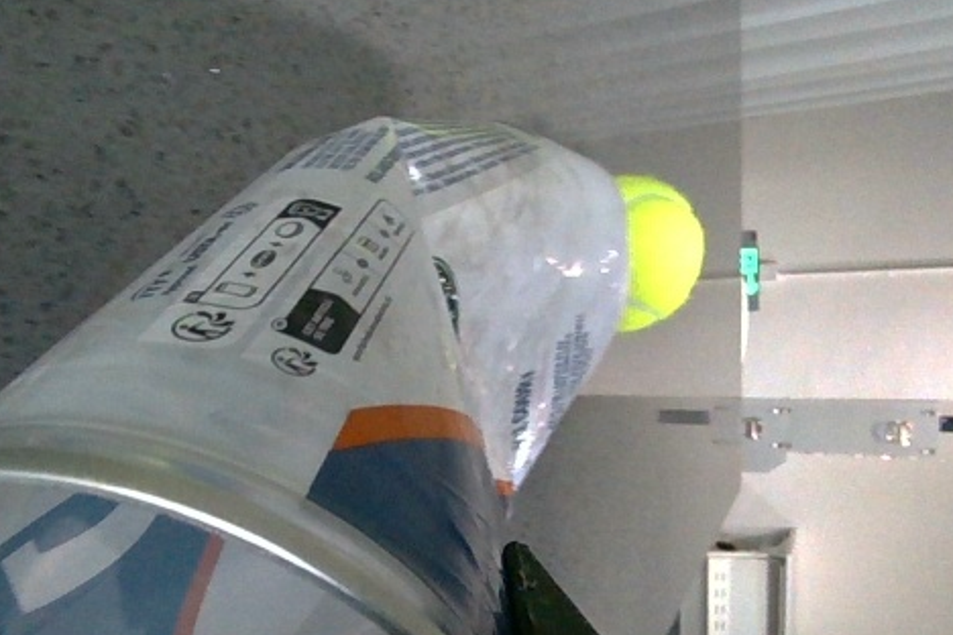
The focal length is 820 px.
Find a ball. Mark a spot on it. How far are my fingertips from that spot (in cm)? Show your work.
Where the fingertips would meet: pixel (469, 579), depth ≈ 10.2 cm
Ball: pixel (668, 243), depth ≈ 32.9 cm
Ahead = object depth - fingertip depth = 32.9 - 10.2 = 22.7 cm
Right of the fingertips ≈ 10.1 cm
Down from the fingertips ≈ -8.9 cm
Straight-line distance = sqrt(ahead^2 + right^2 + down^2) = sqrt(22.7^2 + 10.1^2 + (-8.9)^2) = 26.4 cm
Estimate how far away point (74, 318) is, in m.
0.145
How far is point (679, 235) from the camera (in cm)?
33.2
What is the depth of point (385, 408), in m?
0.085
